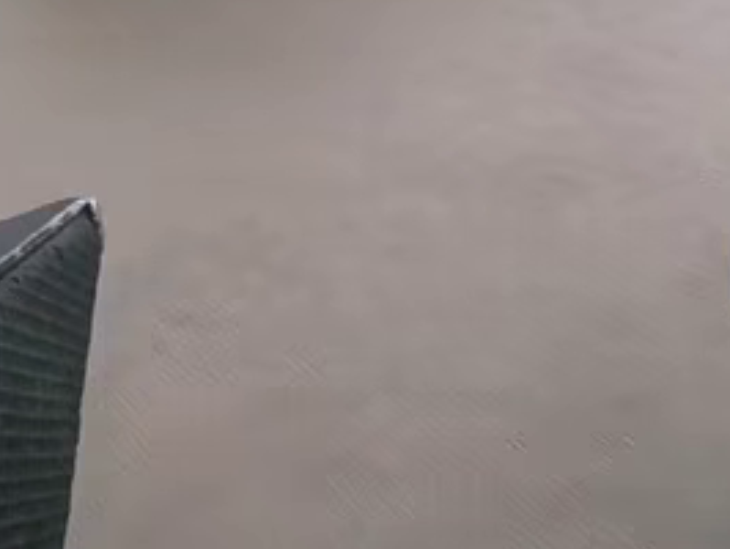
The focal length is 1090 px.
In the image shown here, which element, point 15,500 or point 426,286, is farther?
point 426,286

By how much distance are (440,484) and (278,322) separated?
0.084 ft

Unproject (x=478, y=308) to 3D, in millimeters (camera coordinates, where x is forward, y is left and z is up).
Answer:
(119, -12, -4)

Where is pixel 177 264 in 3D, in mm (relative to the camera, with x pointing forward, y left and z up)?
(122, 21, 1)

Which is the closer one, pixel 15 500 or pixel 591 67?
pixel 15 500

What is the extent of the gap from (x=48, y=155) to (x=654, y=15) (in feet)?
0.283

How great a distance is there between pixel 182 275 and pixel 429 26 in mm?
55

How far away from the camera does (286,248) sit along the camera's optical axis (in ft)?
0.408

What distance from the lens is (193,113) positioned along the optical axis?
0.456 ft

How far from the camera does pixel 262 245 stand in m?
0.125

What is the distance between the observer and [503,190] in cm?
13.0

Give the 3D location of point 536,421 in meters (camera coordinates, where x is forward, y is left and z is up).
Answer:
(0.109, -0.017, -0.014)

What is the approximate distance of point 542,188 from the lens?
13.1 centimetres

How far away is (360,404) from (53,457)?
3.6cm

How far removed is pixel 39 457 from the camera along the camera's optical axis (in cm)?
8.1

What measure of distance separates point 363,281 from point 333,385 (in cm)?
1.4

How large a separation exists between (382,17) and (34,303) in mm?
86

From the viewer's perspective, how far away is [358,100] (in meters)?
0.141

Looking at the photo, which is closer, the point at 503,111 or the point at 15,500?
the point at 15,500

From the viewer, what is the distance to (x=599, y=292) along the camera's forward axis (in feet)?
0.391

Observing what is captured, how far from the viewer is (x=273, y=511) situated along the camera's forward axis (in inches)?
4.03
